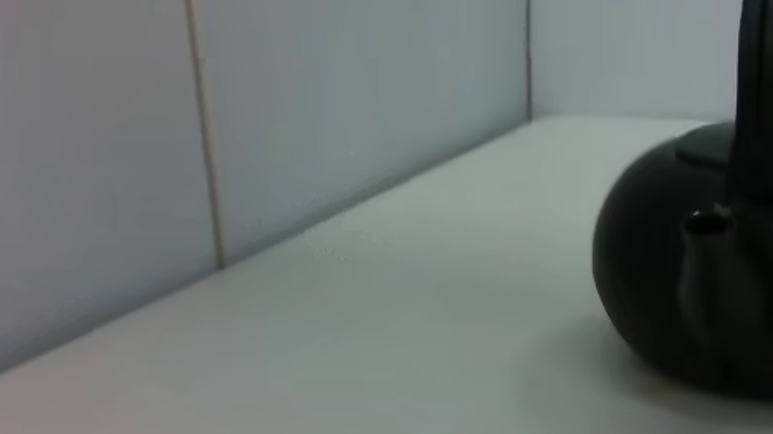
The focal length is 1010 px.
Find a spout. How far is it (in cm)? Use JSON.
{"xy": [725, 297], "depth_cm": 31.5}
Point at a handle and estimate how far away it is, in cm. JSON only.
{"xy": [772, 101], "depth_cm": 33.8}
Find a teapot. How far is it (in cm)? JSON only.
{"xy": [768, 242], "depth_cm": 33.6}
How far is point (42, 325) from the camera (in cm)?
46.5
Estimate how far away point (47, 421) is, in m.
0.400
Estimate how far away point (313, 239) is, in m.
0.595
